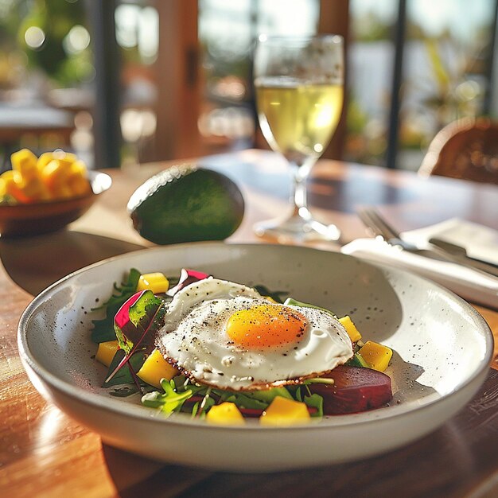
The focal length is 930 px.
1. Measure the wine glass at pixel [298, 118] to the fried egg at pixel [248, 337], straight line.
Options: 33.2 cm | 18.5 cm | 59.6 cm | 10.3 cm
33.2 cm
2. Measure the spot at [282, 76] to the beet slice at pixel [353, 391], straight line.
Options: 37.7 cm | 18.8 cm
37.7 cm
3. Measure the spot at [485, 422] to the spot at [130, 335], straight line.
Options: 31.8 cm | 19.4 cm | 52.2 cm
19.4 cm
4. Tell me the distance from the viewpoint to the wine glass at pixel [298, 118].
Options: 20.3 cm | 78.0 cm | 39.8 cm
78.0 cm
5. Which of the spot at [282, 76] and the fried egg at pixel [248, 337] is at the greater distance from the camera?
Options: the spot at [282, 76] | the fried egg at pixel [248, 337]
the spot at [282, 76]
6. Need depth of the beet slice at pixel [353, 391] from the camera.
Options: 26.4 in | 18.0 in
18.0 in
